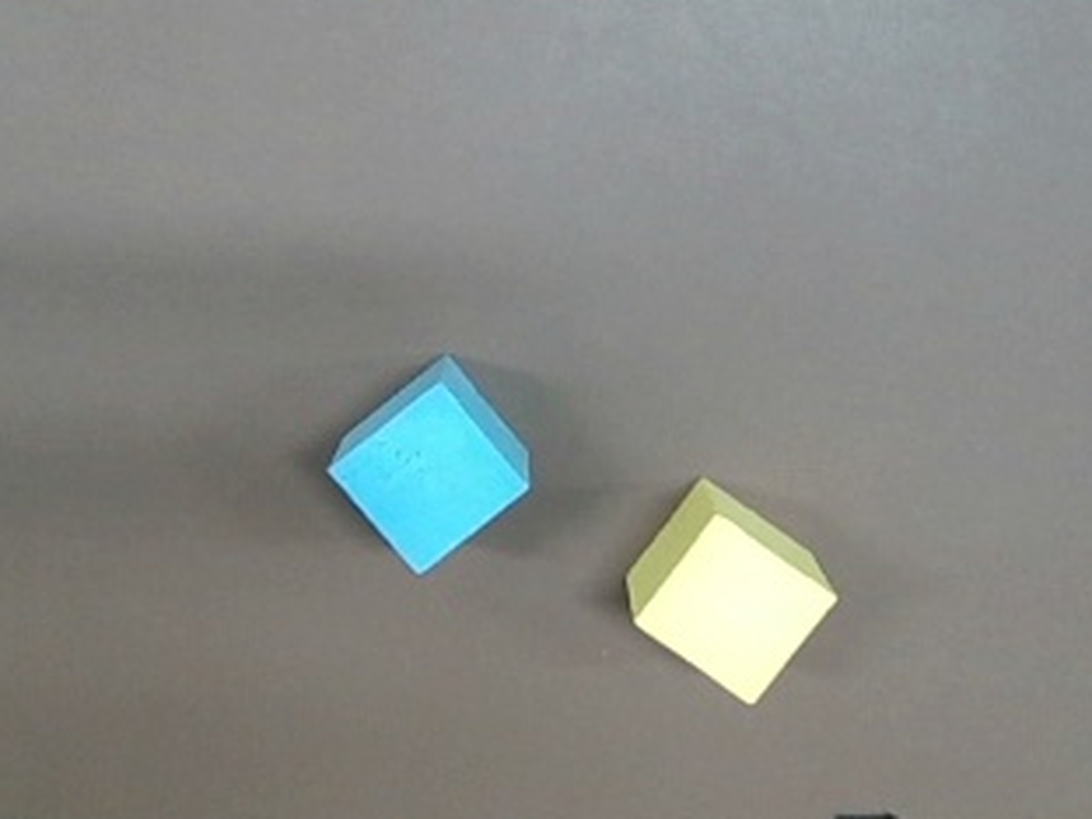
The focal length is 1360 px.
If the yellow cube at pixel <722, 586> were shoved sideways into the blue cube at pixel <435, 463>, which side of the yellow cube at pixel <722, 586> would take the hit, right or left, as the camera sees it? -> left
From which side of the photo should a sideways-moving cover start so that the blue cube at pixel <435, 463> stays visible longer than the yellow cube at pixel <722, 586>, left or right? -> right
